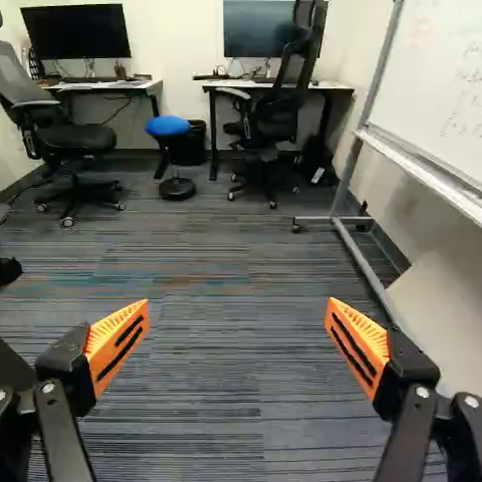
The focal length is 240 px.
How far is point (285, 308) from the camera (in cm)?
121.7
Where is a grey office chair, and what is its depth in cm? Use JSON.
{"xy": [14, 75], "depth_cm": 143.0}
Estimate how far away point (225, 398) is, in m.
0.908
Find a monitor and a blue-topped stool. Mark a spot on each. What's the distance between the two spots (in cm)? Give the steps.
Monitor: at (76, 32), depth: about 187.2 cm
Blue-topped stool: at (169, 126), depth: about 169.9 cm
Gap across the image: about 117.8 cm
Depth gap = 187.2 - 169.9 = 17.3 cm
Total distance = sqrt(gap across the image^2 + depth gap^2) = sqrt(117.8^2 + 17.3^2) = 119.1 cm
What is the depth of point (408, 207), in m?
1.335
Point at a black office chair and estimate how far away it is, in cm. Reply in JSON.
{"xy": [287, 100], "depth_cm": 156.3}
